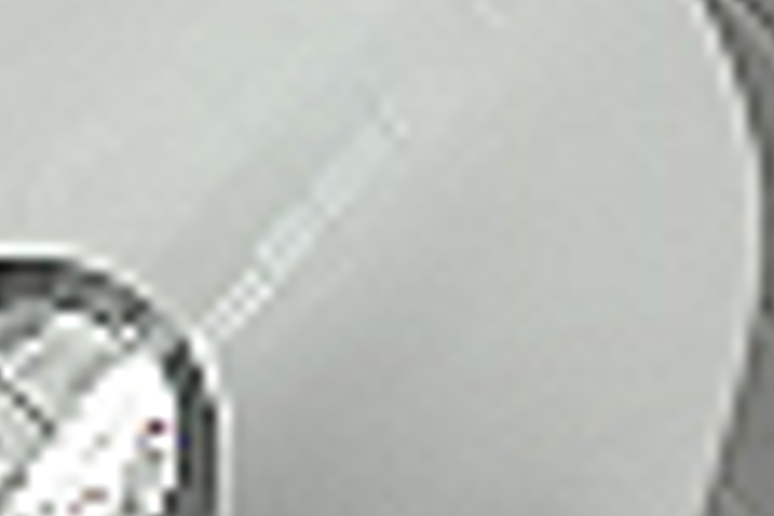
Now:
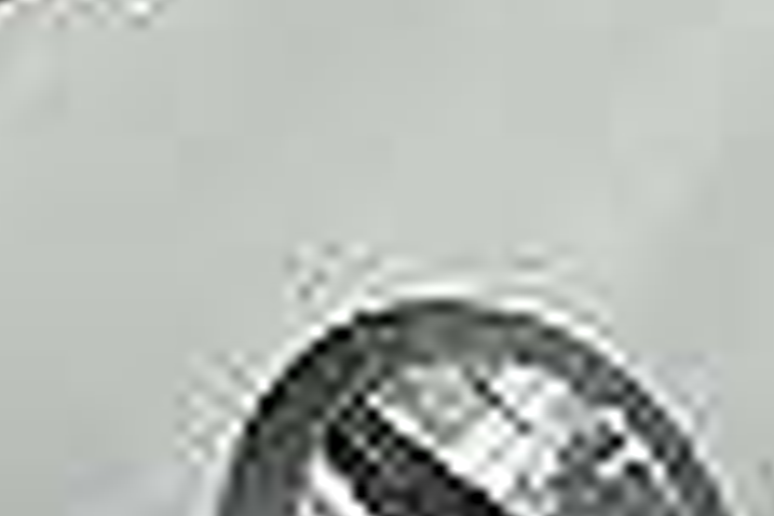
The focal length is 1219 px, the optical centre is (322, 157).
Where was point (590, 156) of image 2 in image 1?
[195, 139]
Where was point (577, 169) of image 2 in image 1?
[181, 150]
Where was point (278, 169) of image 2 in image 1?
out of view
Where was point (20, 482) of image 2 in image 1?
out of view
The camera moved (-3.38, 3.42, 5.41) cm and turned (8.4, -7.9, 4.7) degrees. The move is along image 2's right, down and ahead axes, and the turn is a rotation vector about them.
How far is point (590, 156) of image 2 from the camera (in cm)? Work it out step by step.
Same point in image 1: (195, 139)
Lens distortion: small
Without the rotation = (195, 139) rotated by (-8.4, 7.9, -4.7) degrees = (370, 322)
Disparity in x = 370 - 590 = -220 px
Pixels from centre = 370 - 322 = 48 px
Depth = (focal length · move right - pixels from centre · move ahead) / disparity = (1219 · (-3.38) - 48 · 5.41) / (-220) = (-4120.22 - 259.68) / (-220) = -4379.9 / (-220) = 19.9 cm
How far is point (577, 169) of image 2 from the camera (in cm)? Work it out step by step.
Same point in image 1: (181, 150)
Lens distortion: small
Without the rotation = (181, 150) rotated by (-8.4, 7.9, -4.7) degrees = (357, 334)
Disparity in x = 357 - 577 = -220 px
Pixels from centre = 357 - 322 = 35 px
Depth = (focal length · move right - pixels from centre · move ahead) / disparity = (1219 · (-3.38) - 35 · 5.41) / (-220) = (-4120.22 - 189.35) / (-220) = -4309.57 / (-220) = 19.6 cm
